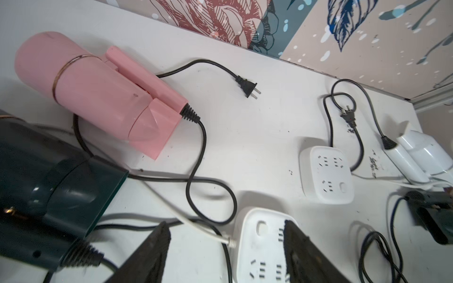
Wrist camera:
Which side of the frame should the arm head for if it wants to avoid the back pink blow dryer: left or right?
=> right
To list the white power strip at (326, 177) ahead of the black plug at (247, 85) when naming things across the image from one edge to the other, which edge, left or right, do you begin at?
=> right
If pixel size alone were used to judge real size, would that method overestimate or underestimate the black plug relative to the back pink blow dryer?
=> underestimate
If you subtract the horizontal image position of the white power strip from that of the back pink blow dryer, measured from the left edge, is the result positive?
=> no
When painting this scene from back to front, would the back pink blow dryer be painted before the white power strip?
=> no
